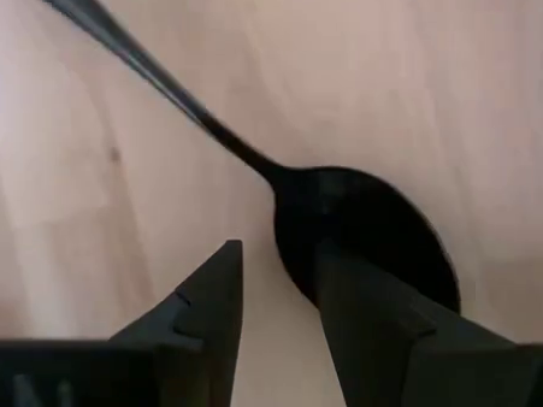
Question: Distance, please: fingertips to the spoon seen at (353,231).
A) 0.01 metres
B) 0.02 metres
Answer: B

